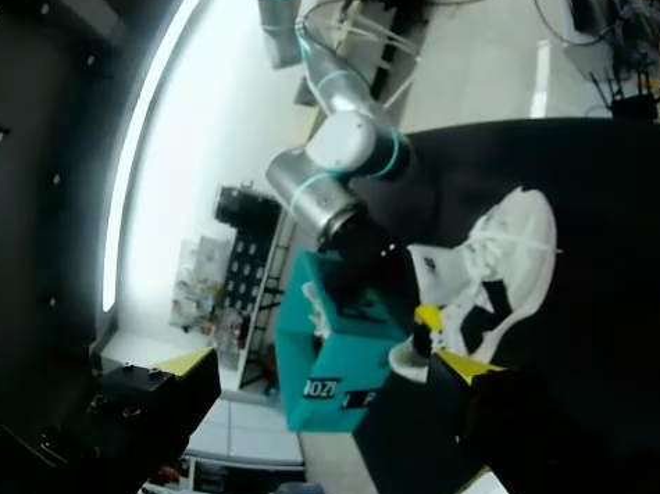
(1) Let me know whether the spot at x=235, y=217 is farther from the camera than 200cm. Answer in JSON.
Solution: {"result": true}
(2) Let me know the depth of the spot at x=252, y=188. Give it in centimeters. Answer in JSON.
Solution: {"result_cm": 305.2}
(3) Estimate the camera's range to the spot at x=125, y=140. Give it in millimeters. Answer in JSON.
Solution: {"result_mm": 2169}
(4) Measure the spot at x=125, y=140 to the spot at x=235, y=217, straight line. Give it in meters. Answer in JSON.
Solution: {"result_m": 1.378}
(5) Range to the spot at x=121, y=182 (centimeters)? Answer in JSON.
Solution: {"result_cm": 235.9}
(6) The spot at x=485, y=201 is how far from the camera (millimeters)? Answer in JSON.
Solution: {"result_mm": 412}
